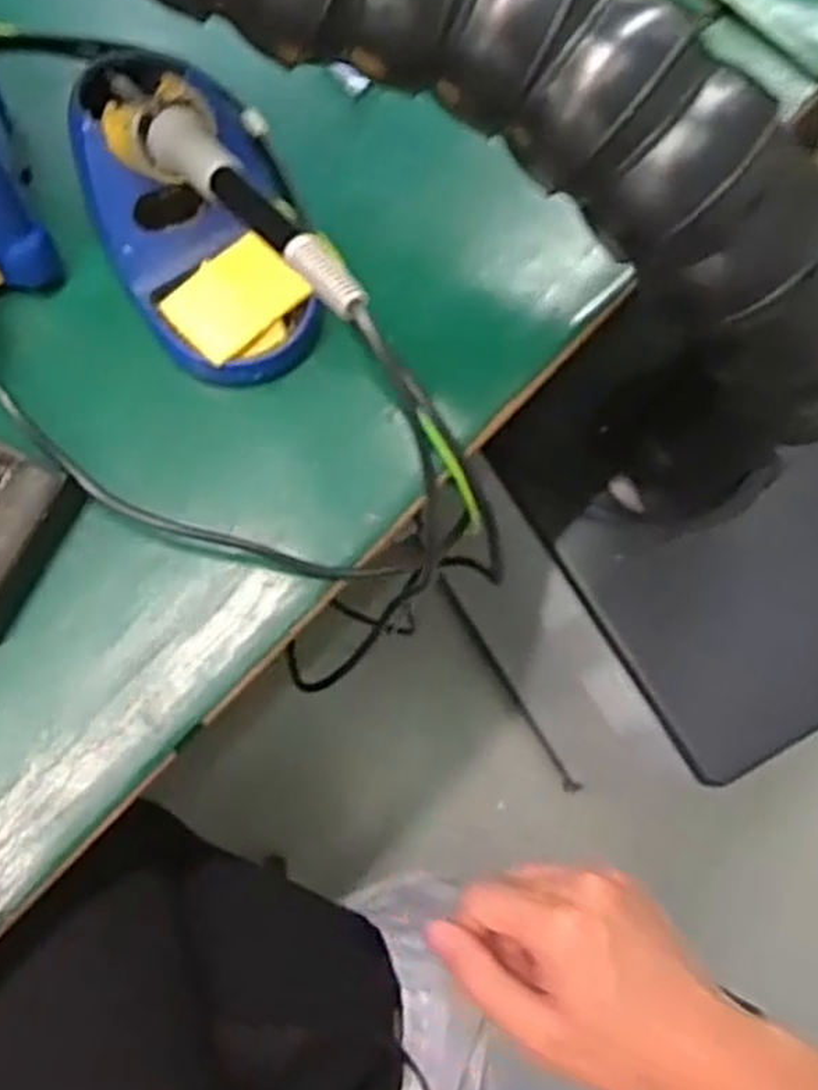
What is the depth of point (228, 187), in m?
0.342
